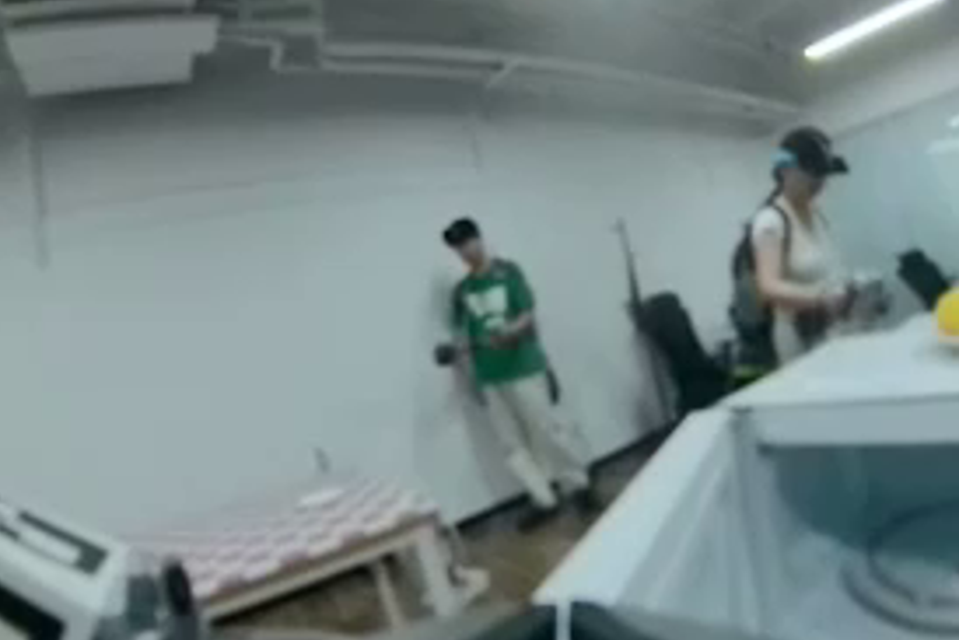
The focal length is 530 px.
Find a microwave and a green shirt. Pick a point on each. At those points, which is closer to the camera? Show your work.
Microwave: at (922, 508), depth ≈ 51.0 cm
Green shirt: at (488, 299), depth ≈ 286.2 cm
Comparison: 51.0 < 286.2
Closer: microwave
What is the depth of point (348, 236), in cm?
294.3
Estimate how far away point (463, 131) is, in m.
3.45
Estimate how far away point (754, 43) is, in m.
4.81
